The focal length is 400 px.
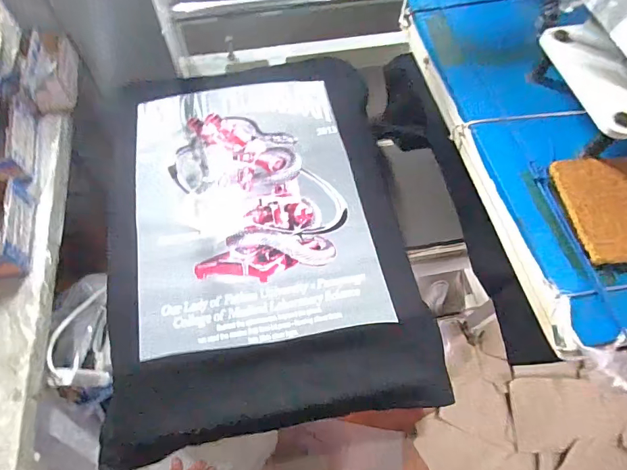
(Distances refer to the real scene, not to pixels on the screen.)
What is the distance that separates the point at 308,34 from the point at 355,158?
1.482 feet

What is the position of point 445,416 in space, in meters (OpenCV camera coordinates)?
(0.424, 0.585, 1.302)

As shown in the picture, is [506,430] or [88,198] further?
[506,430]

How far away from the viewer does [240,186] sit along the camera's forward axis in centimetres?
62.1

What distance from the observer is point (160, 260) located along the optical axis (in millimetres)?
553

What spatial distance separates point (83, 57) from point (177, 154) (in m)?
0.485

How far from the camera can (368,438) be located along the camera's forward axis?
1.270 m

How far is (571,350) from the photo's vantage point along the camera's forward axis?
433 mm

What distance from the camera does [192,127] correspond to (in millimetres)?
673

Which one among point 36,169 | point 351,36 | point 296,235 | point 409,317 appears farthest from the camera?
point 351,36

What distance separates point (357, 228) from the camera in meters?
0.587

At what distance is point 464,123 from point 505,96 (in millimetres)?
78

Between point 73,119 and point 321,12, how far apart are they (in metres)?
0.602

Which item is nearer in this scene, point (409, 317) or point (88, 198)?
point (409, 317)

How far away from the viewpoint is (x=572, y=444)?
127.4cm

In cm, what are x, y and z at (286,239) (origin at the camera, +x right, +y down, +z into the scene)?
(-3.9, 0.6, 57.7)

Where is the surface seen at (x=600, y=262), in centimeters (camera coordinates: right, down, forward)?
(32.1, 3.1, 46.0)

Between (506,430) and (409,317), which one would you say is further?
(506,430)

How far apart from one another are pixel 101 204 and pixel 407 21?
784 mm

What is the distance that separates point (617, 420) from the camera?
1.284 meters

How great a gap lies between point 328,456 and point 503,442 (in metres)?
0.559

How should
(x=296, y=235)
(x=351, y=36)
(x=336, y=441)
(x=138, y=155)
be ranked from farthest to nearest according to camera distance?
(x=336, y=441), (x=351, y=36), (x=138, y=155), (x=296, y=235)

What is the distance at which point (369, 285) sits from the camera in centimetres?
54.5
